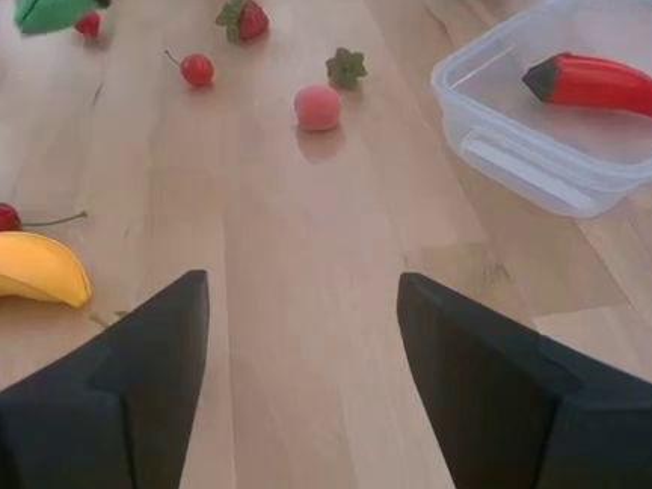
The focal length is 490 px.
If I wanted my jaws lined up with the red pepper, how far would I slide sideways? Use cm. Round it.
right: 19 cm
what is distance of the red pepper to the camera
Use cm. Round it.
30 cm
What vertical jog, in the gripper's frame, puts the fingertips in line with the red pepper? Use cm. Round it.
up: 3 cm
